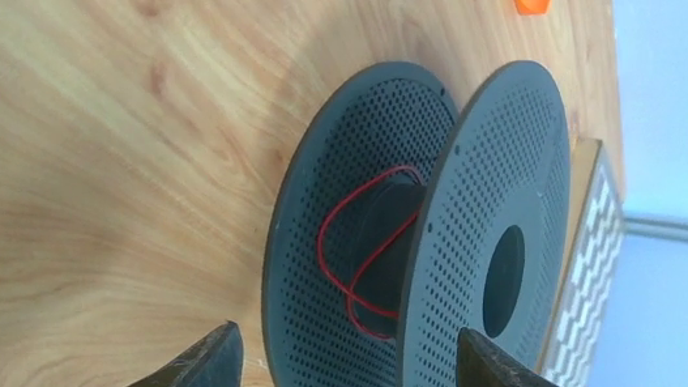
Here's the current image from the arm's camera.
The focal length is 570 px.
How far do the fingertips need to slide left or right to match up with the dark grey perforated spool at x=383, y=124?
right 15 mm
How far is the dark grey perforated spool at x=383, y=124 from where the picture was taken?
268 mm
